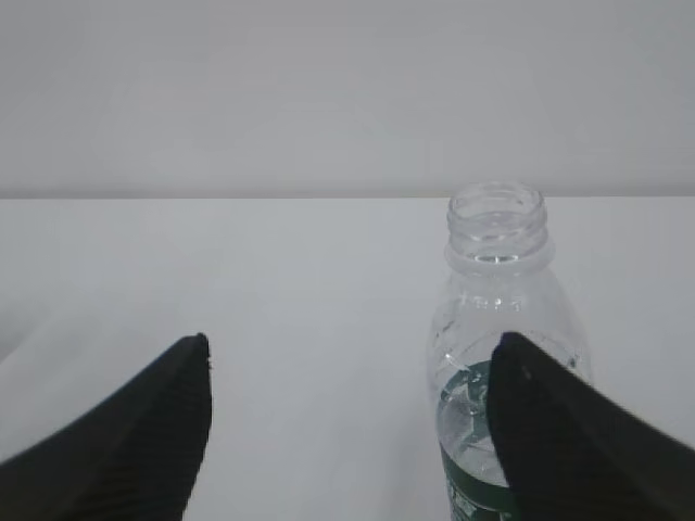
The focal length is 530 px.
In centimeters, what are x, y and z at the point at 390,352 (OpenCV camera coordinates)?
(2.7, 7.4, 35.8)

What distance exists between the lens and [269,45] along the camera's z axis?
486mm

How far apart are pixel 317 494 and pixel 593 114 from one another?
379mm

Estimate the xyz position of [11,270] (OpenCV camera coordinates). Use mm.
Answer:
(-335, 29, 532)

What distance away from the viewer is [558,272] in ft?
1.31

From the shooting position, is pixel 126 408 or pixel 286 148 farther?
pixel 286 148

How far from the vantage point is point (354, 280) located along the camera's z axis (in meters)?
0.43

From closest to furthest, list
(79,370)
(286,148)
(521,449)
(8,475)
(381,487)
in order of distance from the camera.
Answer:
(8,475)
(521,449)
(381,487)
(79,370)
(286,148)

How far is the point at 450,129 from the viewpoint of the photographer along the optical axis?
1.636 feet

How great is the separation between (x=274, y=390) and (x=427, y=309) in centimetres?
12.2

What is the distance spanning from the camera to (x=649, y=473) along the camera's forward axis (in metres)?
0.07

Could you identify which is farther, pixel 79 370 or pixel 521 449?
pixel 79 370

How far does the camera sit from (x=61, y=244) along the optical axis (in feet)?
1.84

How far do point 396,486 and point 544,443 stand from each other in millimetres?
205

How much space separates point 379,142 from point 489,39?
135 millimetres

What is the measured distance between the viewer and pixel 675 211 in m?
0.44

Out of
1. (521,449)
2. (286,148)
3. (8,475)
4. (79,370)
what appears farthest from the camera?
(286,148)

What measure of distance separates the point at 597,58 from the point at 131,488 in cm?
46.4

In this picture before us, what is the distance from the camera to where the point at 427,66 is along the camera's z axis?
0.47 metres

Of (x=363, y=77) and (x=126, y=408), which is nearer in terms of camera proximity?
(x=126, y=408)

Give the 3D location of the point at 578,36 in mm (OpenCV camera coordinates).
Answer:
(183, -165, 431)

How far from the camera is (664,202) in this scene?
45.7 centimetres

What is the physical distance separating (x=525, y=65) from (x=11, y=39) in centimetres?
49.4
